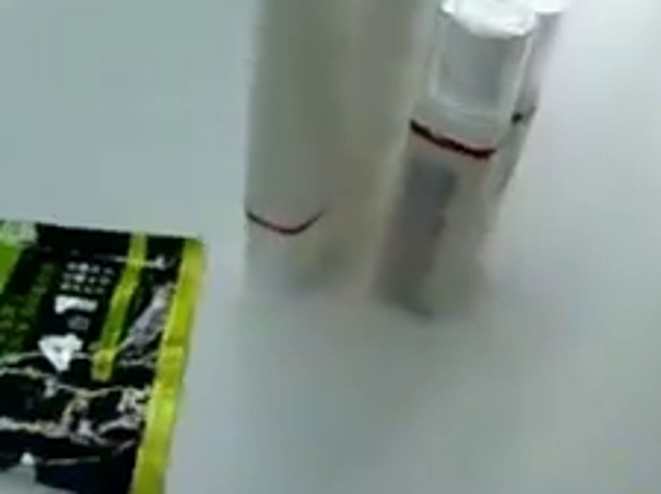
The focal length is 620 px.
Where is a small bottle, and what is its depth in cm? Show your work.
Location: (442, 201)
Edges: (405, 142), (491, 163)
Span in the image = sqrt((491 - 405)**2 + (163 - 142)**2) = 89 px
True span ~ 2.8 cm
Distance from the camera = focal length * true span / span in the image = 620 * 2.8 / 89 = 19.5 cm
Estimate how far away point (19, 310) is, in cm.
21.5
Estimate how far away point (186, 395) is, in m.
0.20
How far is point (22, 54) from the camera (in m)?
0.36
